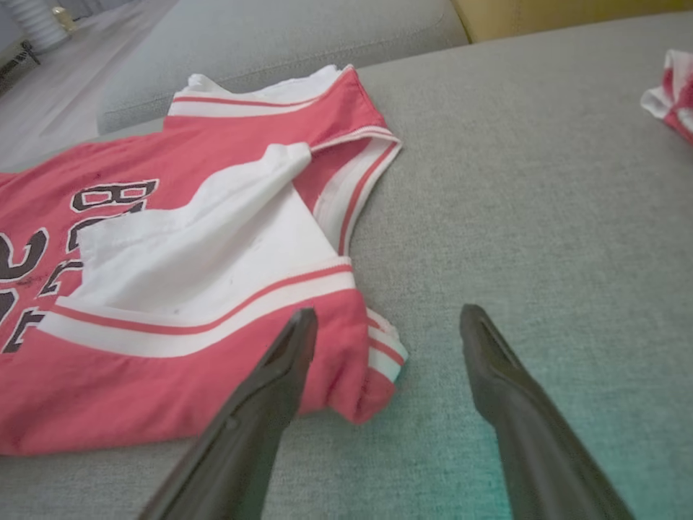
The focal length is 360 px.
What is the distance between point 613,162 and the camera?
0.16 m

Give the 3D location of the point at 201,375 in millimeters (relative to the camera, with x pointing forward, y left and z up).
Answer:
(136, 54, -43)

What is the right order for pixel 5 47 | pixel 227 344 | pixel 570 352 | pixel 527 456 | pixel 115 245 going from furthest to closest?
pixel 5 47 → pixel 115 245 → pixel 227 344 → pixel 570 352 → pixel 527 456

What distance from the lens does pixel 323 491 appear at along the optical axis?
112 mm

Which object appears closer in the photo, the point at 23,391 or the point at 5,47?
the point at 23,391

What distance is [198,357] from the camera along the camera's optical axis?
14.3 centimetres

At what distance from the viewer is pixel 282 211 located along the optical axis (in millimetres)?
172

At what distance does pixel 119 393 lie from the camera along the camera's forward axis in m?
0.14

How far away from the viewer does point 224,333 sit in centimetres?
14.5

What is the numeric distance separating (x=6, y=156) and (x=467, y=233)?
2.07 metres

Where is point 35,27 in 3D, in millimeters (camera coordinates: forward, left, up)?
(2642, 2129, 1594)

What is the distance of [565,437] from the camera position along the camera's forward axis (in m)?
0.06

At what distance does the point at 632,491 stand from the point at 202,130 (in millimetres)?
303

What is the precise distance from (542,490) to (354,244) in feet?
0.42

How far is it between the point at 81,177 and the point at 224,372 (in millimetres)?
216

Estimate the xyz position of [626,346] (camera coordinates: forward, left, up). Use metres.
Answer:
(0.112, -0.098, -0.030)

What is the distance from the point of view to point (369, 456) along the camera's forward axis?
0.11 metres

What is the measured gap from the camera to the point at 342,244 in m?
0.17

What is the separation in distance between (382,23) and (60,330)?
487 mm

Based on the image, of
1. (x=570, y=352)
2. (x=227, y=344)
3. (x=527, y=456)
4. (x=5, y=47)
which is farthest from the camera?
(x=5, y=47)

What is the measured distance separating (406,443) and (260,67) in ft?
1.66

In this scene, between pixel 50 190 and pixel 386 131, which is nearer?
pixel 386 131

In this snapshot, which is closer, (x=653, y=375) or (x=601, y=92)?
(x=653, y=375)
